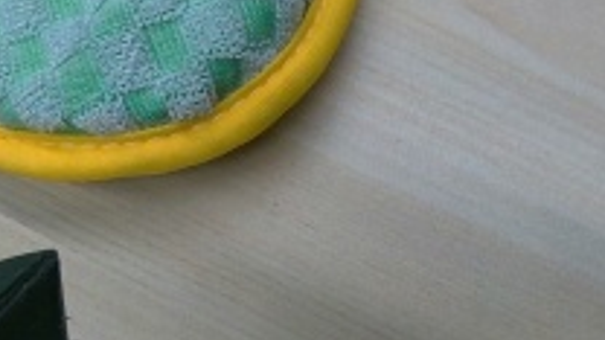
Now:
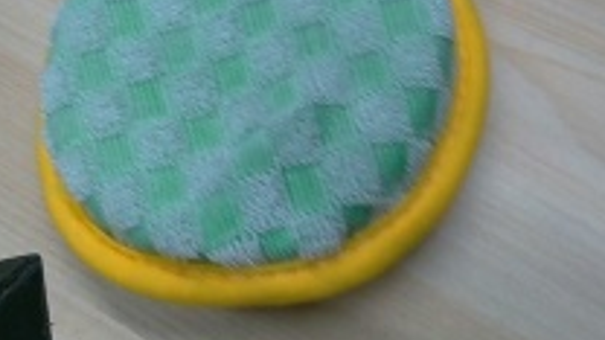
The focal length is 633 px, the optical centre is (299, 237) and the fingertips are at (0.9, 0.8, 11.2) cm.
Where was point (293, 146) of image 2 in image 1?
[153, 2]
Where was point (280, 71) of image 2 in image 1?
out of view
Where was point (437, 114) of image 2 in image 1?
out of view
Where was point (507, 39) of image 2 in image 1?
out of view
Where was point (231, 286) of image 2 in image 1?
[103, 154]
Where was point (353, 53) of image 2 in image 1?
out of view
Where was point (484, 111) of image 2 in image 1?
out of view
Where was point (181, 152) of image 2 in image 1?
[43, 22]
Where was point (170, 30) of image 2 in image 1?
out of view
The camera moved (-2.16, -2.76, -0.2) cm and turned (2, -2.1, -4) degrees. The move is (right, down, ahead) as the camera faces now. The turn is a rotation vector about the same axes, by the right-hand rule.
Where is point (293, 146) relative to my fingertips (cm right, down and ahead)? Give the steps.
Match in image 1: (153, 2)
Lens distortion: small
Corrected for the turn = (153, 2) rotated by (-2, 2.1, 4) degrees = (194, 20)
Parallax in y = 20 - 146 = -126 px
Pixels from centre = 20 - 237 = -217 px
Depth = (focal length * move down - pixels from centre * move ahead) / parallax = (633 * (-2.76) - (-217) * (-0.2)) / (-126) = (-1747.08 - 43.4) / (-126) = -1790.48 / (-126) = 14.2 cm
Right of the camera = (x - centre x) * depth / focal length = (293 - 299) * 14.2 / 633 = -0.1 cm
Down from the camera = (y - centre y) * depth / focal length = (146 - 237) * 14.2 / 633 = -2.0 cm
From the fingertips = (right, down, depth) - fingertips = (-0.1, -2.0, 14.2) - (0.9, 0.8, 11.2) = (-1.0, -2.8, 3.0) cm
Between the fingers? no
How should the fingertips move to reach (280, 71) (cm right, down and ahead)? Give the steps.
Match in image 1: out of view, so can't triangulate
Estimated depth ~ 14.9 cm
Right of the camera = (x - centre x) * depth / focal length = (280 - 299) * 14.9 / 633 = -0.4 cm
Down from the camera = (y - centre y) * depth / focal length = (71 - 237) * 14.9 / 633 = -3.9 cm
From the fingertips = (right, down, depth) - fingertips = (-0.4, -3.9, 14.9) - (0.9, 0.8, 11.2) = (-1.3, -4.7, 3.7) cm
Between the fingers? no
